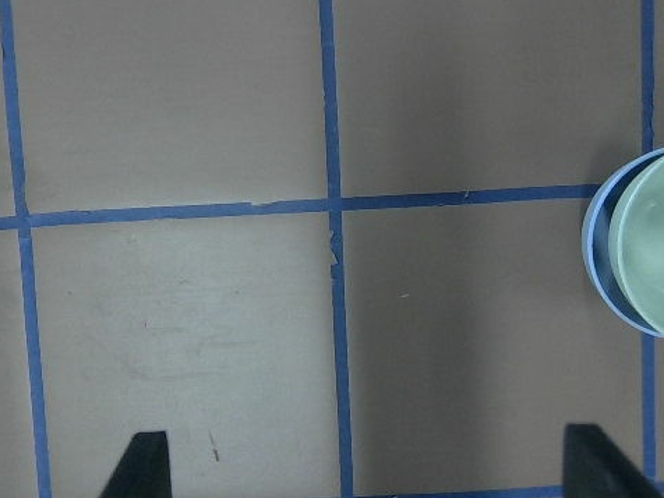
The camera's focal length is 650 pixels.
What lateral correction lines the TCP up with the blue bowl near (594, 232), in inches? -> Probably 7.3 inches right.
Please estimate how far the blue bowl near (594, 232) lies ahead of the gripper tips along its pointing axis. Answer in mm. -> 302 millimeters along the approach axis.
